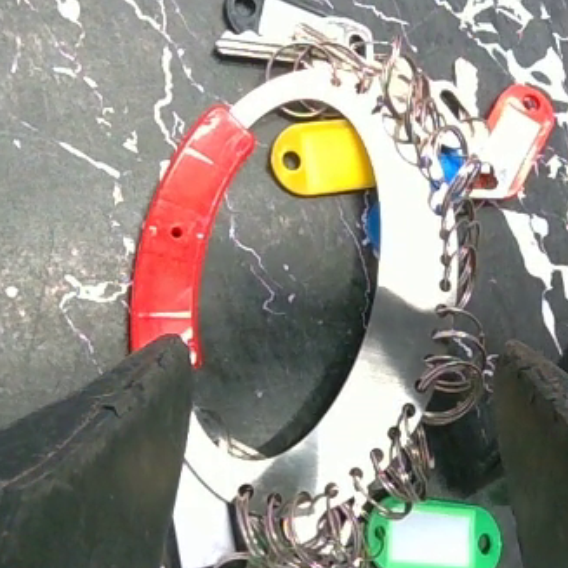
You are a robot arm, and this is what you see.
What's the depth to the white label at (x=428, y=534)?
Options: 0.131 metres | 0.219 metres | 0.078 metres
0.219 metres
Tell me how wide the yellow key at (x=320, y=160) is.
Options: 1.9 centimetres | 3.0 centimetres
3.0 centimetres
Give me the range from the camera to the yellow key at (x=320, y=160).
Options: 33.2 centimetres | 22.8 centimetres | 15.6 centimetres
22.8 centimetres
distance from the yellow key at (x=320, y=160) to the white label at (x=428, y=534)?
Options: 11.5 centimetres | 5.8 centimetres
11.5 centimetres
